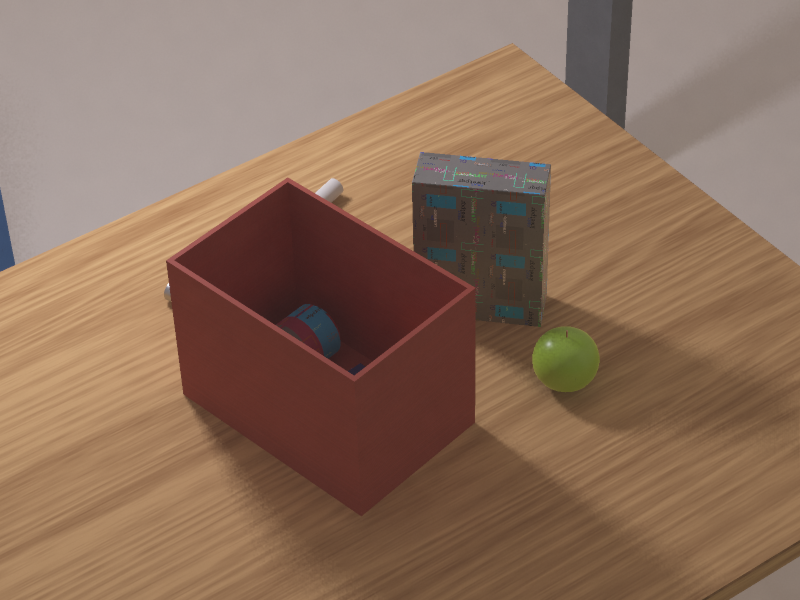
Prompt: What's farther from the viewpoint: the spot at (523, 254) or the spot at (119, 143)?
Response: the spot at (119, 143)

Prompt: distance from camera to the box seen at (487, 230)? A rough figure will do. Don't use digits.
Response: eight feet

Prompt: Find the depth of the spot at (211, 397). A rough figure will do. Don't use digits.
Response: eight feet

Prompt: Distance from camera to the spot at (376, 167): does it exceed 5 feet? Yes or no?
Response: yes

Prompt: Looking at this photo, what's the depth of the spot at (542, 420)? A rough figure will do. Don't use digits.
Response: eight feet

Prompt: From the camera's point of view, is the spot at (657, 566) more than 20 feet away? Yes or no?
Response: no

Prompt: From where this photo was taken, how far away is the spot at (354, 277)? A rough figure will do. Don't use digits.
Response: eight feet

